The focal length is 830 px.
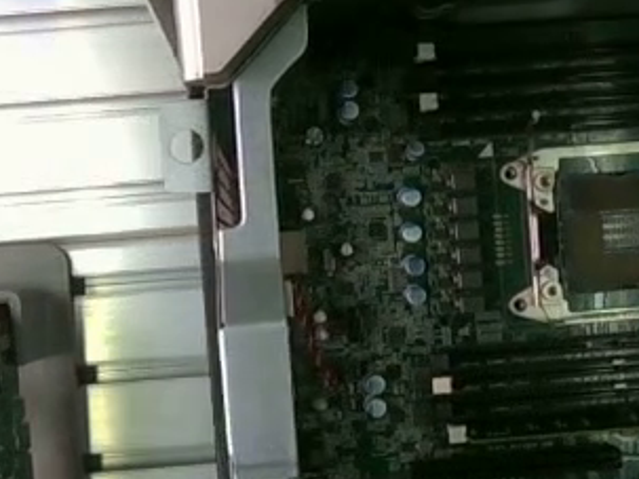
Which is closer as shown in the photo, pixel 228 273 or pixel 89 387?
pixel 228 273

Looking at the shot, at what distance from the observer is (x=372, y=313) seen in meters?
0.35

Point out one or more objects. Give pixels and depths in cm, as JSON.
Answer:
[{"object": "empty processor socket", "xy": [612, 233], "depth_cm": 35.9}]

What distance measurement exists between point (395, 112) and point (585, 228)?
0.10 meters

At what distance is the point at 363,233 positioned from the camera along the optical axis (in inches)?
13.99

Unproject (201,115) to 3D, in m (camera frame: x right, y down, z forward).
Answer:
(-0.031, -0.033, 0.220)

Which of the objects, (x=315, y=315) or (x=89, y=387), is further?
(x=89, y=387)

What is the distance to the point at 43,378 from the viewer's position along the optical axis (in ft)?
1.19

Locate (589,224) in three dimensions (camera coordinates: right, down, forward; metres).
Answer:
(0.115, -0.006, 0.359)

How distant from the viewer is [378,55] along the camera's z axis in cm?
35.5

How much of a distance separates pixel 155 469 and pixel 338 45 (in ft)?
0.67

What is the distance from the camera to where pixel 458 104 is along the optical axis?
13.91 inches

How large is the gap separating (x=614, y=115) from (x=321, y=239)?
13.6cm

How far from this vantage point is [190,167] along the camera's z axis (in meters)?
0.22

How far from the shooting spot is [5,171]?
36.7cm

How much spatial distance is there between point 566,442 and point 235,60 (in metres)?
0.23

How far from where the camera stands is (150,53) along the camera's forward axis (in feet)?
1.22
